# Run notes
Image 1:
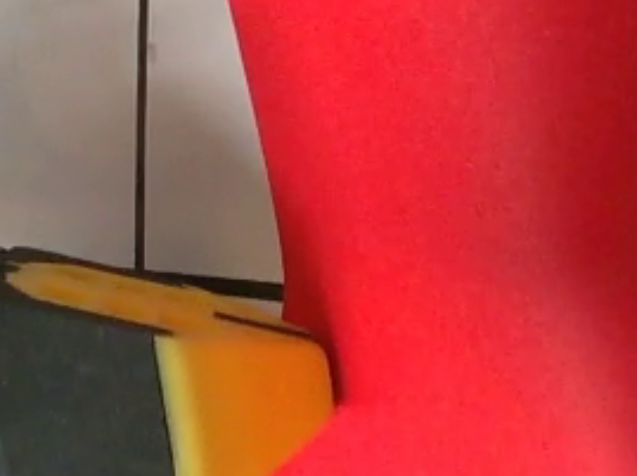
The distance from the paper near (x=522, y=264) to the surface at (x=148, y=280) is 9.3cm.
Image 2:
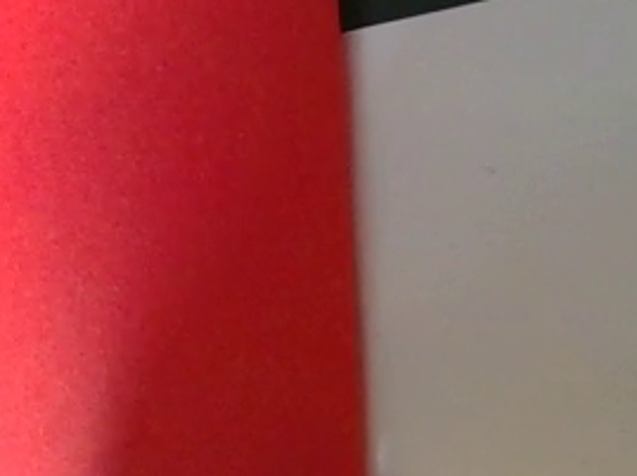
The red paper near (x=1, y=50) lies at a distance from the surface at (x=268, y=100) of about 3.2cm.
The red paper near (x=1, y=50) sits 9.8cm from the camera.
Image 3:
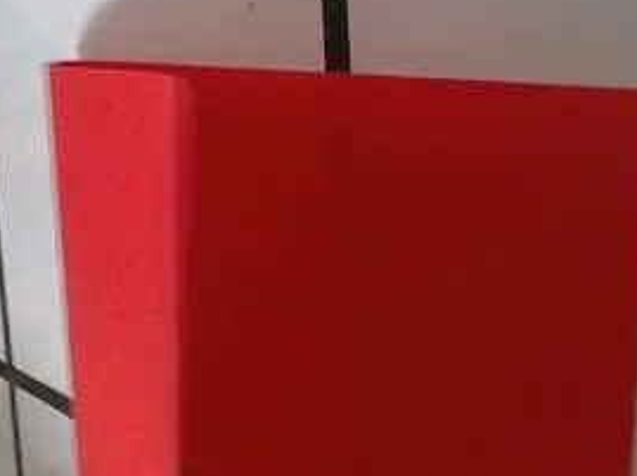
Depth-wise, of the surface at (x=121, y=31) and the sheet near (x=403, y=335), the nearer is the sheet near (x=403, y=335).
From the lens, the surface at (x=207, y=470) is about 9.7cm away.
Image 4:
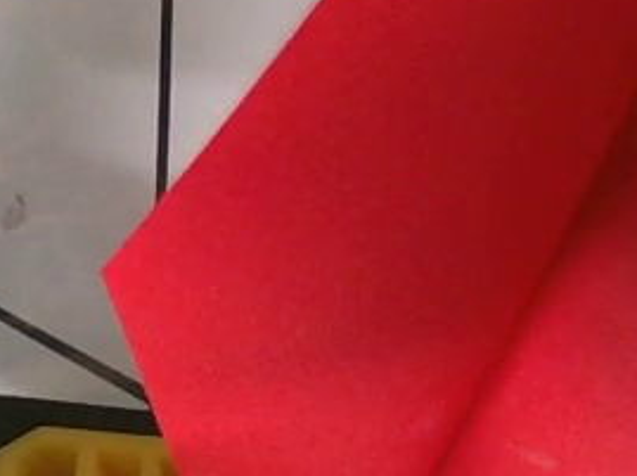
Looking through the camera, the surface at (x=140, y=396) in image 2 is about 10.2cm away.
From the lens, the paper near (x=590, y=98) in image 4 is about 11.5cm away.
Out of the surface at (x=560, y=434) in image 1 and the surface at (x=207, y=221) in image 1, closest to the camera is the surface at (x=560, y=434) in image 1.
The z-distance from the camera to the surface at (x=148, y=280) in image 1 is 21.0cm.
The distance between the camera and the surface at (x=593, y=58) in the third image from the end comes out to 7.3cm.
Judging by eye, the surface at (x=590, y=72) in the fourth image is 11.4cm from the camera.
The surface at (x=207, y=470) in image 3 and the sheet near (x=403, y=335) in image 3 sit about 2.5cm from each other.
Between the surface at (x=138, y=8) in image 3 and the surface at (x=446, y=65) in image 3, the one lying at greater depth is the surface at (x=138, y=8) in image 3.
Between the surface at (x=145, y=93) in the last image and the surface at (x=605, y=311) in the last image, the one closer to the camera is the surface at (x=605, y=311) in the last image.
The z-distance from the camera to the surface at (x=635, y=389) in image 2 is 7.8cm.
